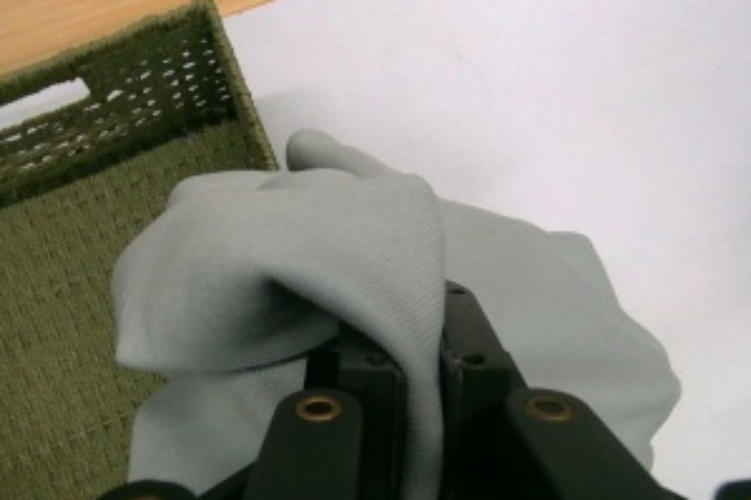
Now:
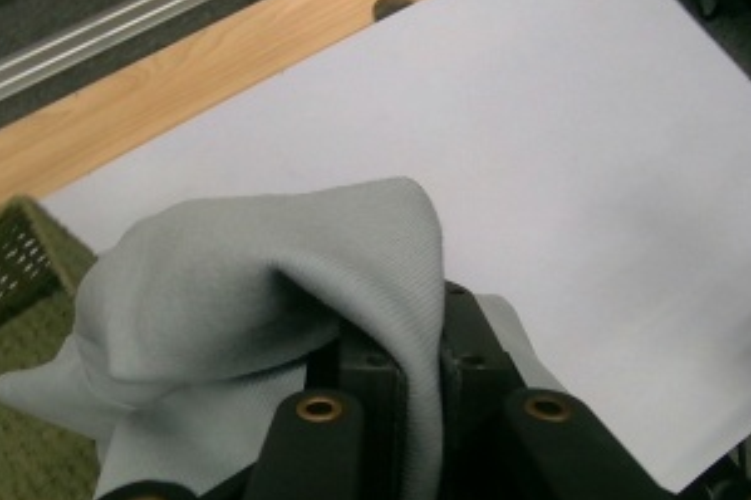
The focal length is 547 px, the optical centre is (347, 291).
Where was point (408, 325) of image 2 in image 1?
moved
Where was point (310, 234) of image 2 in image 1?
moved
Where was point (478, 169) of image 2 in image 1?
[655, 94]
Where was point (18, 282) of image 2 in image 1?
[162, 111]
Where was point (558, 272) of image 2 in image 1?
[719, 220]
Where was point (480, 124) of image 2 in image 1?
[666, 45]
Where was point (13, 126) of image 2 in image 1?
out of view
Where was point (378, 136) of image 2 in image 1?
[554, 36]
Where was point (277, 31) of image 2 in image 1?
out of view
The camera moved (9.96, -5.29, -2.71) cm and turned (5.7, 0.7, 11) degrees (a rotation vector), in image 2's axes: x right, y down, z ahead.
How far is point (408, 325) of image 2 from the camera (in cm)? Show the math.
In image 1: it moved, so can't triangulate
Estimated depth: about 8.6 cm
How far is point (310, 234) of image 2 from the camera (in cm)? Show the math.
In image 1: it moved, so can't triangulate
Estimated depth: about 9.4 cm
